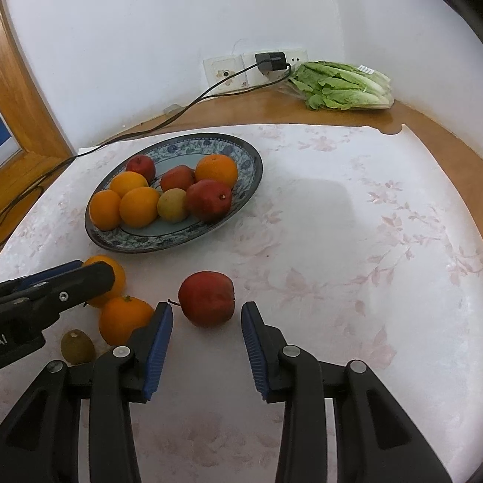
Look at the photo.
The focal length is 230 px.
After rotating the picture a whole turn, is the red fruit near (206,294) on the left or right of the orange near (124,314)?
right
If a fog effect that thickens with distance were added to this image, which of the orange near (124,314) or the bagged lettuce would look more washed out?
the bagged lettuce
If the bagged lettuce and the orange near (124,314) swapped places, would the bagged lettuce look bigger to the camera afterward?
yes
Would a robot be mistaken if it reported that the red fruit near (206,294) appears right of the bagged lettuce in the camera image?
yes
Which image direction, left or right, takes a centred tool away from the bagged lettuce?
left
